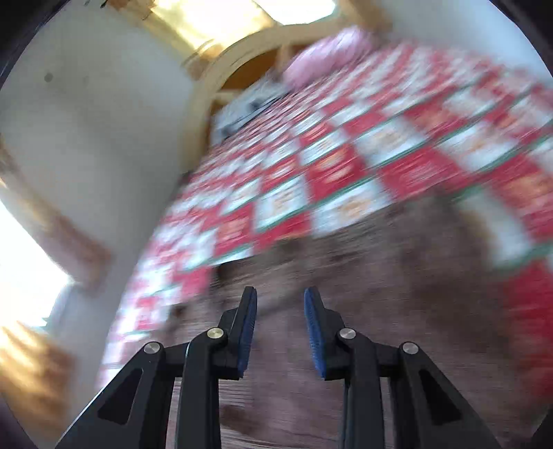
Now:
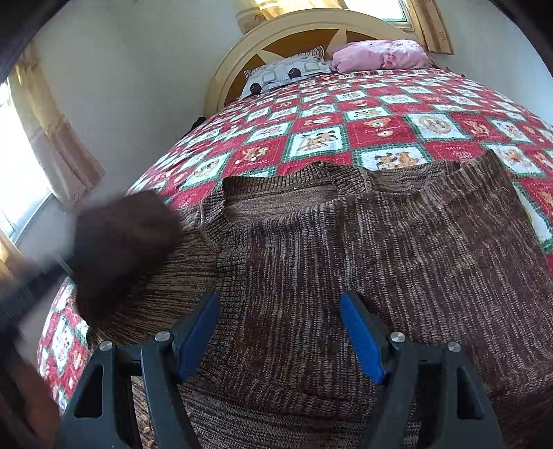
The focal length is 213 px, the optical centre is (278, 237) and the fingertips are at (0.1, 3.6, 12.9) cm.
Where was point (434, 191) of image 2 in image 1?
[383, 248]
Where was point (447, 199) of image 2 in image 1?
[396, 255]
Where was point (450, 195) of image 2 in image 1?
[397, 250]
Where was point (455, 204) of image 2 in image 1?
[403, 260]
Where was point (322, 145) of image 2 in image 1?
[288, 206]
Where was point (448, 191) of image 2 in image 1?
[394, 245]
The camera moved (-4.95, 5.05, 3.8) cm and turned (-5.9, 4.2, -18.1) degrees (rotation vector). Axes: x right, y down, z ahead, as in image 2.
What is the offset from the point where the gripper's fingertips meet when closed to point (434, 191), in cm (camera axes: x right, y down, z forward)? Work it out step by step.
Match in image 1: (383, 248)
Lens distortion: too large to triangulate
Depth by eye: about 12.9 cm
Right of the camera: about 12.1 cm
Down from the camera: about -3.5 cm
Offset = (right, down, depth) - fingertips = (12.1, -3.5, 12.9) - (0.1, 3.6, 12.9) = (12.0, -7.1, 0.0) cm
Between the fingers? no
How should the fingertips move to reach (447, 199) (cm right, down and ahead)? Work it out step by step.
Match in image 1: (396, 255)
Lens distortion: too large to triangulate
Depth by eye: about 11.6 cm
Right of the camera: about 12.2 cm
Down from the camera: about -2.7 cm
Offset = (right, down, depth) - fingertips = (12.2, -2.7, 11.6) - (0.1, 3.6, 12.9) = (12.1, -6.3, -1.3) cm
Between the fingers? no
